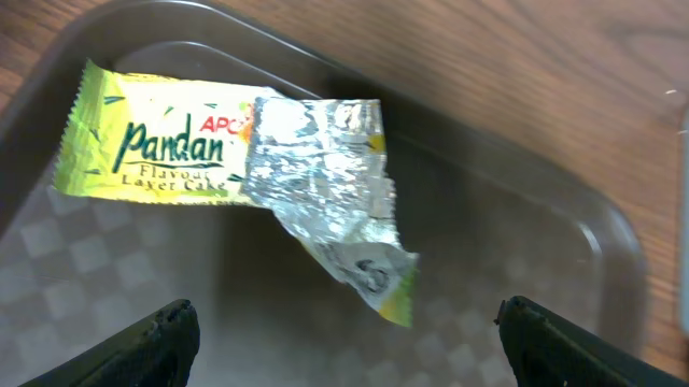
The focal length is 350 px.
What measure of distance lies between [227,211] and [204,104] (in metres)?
0.047

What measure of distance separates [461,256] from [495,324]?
0.038 m

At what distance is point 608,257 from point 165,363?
8.65 inches

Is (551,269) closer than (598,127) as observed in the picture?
Yes

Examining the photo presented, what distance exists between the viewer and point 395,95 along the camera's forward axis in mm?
170

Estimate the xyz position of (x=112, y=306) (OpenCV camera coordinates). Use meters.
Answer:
(-0.092, 0.044, 0.135)

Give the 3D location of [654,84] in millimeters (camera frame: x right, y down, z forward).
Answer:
(214, -77, 242)

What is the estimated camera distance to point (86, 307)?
0.133 meters

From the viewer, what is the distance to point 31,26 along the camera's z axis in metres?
0.149

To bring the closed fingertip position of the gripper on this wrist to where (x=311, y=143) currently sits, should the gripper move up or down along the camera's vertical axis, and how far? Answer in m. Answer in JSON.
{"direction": "up", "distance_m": 0.057}

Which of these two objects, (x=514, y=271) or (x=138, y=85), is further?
(x=514, y=271)

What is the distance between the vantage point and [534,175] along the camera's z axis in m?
0.190

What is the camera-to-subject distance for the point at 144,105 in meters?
0.145

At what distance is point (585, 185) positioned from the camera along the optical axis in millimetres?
192

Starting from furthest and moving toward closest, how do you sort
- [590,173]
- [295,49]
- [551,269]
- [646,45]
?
1. [646,45]
2. [590,173]
3. [551,269]
4. [295,49]

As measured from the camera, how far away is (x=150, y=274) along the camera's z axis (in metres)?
0.141

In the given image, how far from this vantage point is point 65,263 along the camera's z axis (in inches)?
5.29

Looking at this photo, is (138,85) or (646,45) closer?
(138,85)

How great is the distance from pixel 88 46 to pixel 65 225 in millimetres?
73

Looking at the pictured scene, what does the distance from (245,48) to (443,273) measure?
0.476 ft

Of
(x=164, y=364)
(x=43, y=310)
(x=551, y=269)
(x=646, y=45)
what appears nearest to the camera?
(x=164, y=364)

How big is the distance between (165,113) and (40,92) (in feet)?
0.144

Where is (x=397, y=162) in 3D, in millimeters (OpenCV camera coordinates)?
(26, -16, 178)

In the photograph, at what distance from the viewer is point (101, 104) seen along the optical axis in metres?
0.140

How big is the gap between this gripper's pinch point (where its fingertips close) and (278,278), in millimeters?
65

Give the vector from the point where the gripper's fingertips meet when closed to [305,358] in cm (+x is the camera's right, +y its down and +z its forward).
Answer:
(-1.7, 3.7, 5.4)

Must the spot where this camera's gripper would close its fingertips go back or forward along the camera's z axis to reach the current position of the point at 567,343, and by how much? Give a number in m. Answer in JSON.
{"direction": "back", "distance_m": 0.029}
